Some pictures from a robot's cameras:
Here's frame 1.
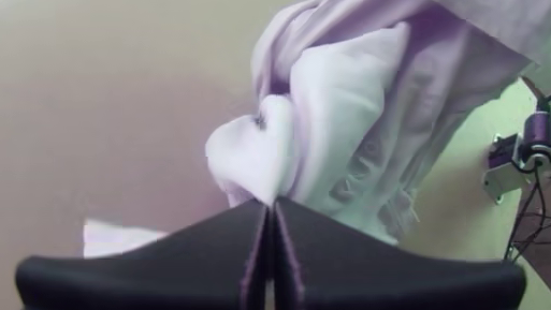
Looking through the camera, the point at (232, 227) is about 8 cm away.
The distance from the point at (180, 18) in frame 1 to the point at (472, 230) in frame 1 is 48 cm.
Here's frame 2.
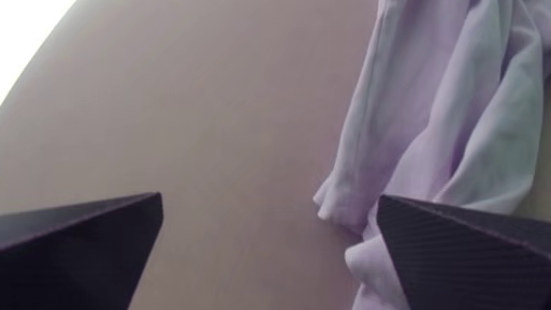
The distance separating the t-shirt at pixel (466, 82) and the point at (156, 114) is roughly 26 cm.
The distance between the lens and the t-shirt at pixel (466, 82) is 21 cm.
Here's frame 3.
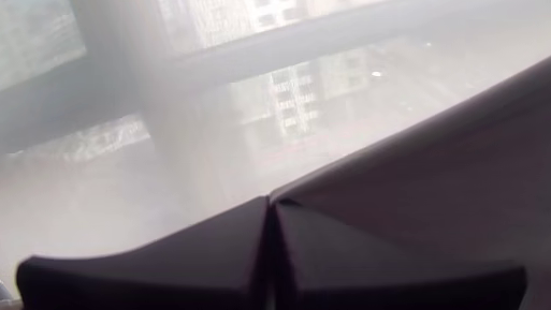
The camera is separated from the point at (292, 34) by 59 cm.
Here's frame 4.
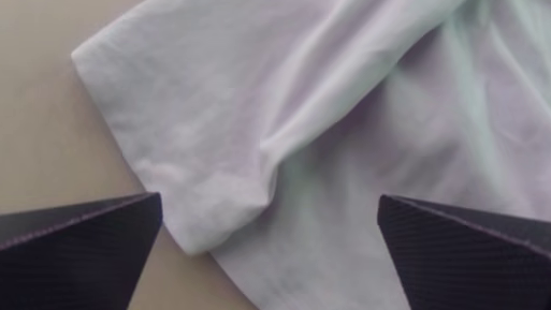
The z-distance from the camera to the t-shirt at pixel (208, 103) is 21 cm.
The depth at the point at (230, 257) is 19 cm.
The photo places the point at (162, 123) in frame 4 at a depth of 20 cm.
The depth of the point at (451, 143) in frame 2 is 20 cm.
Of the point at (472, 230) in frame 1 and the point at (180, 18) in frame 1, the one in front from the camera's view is the point at (180, 18) in frame 1.
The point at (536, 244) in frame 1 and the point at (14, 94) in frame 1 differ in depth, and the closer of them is the point at (14, 94) in frame 1.
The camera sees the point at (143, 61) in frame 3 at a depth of 55 cm.
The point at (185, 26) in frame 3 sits 54 cm from the camera.
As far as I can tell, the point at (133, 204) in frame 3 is 70 cm from the camera.
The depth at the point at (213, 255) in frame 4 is 19 cm.
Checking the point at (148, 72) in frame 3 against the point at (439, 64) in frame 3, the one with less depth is the point at (148, 72) in frame 3.
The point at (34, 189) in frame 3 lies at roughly 63 cm from the camera.
